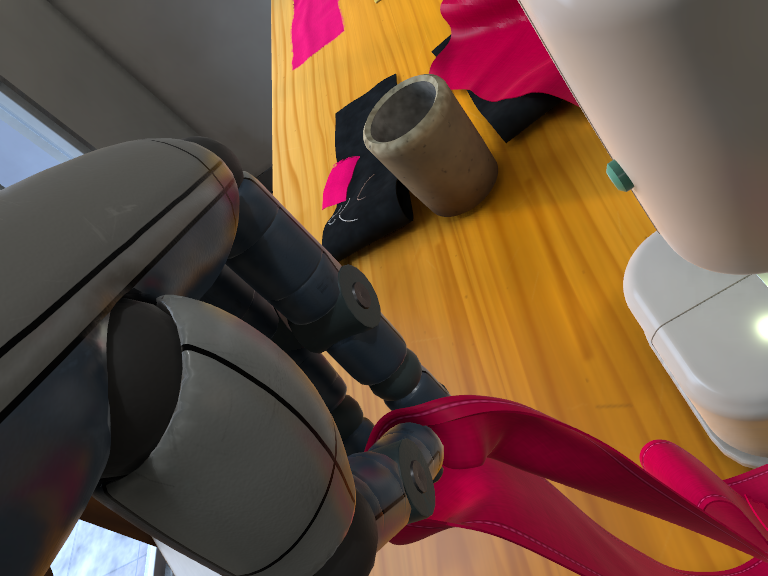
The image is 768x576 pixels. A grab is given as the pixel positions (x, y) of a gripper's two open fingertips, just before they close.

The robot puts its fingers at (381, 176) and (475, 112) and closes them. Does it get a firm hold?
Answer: Yes

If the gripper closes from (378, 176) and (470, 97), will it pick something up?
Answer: Yes

